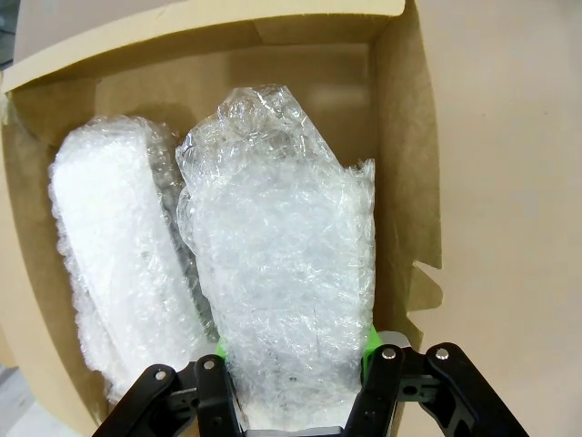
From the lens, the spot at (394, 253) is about 6.0 inches away.
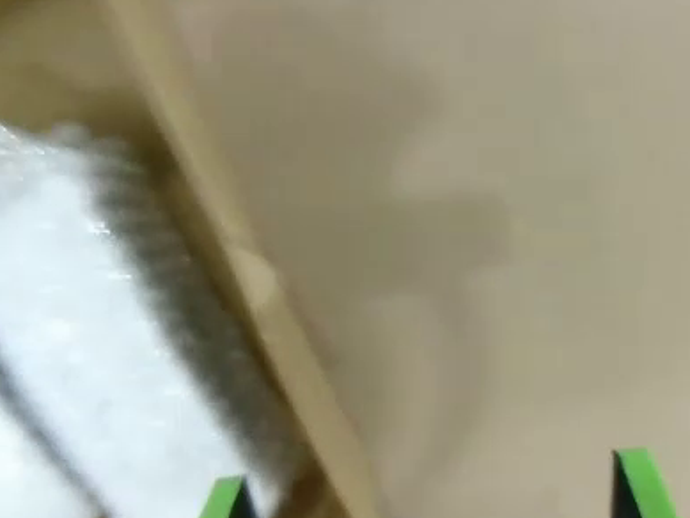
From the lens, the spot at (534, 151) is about 10.0 inches away.
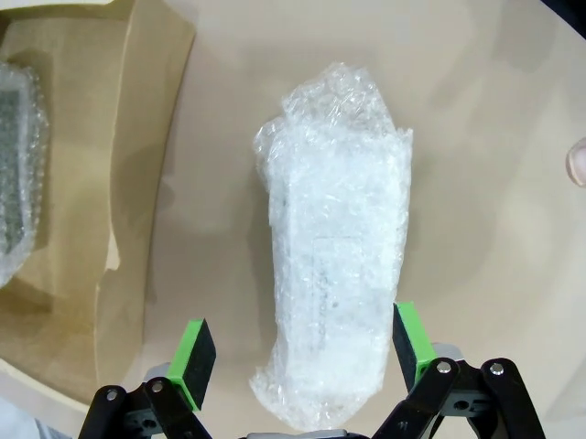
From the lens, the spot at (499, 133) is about 7.8 inches away.
